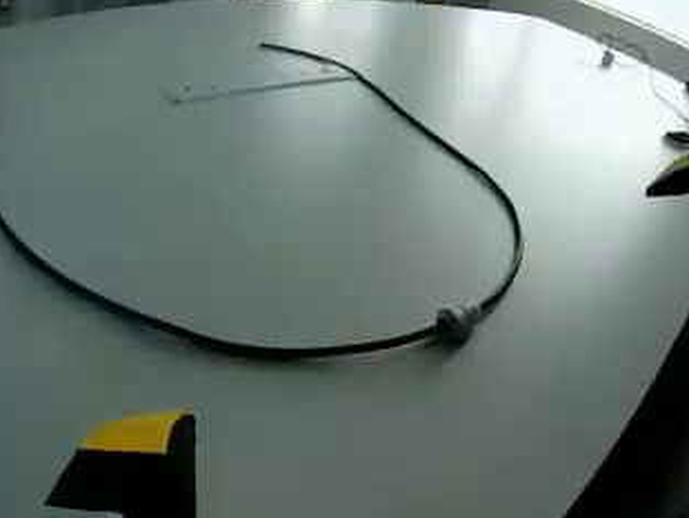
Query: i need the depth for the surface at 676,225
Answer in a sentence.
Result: I'd say 49.0cm.
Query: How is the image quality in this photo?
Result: The photo is somewhat blurry and low in detail, with a dull greenish-grey tint and bright reflections on the table.
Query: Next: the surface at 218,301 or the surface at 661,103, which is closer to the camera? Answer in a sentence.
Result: The surface at 218,301 sits closer.
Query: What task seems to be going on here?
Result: The gripper seems to be working with a black cable that has a grey fitting on it, perhaps to grasp or move one of them.
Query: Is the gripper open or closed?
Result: Open, with fingers apart
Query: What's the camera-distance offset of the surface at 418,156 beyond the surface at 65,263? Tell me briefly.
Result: About 20.8cm.
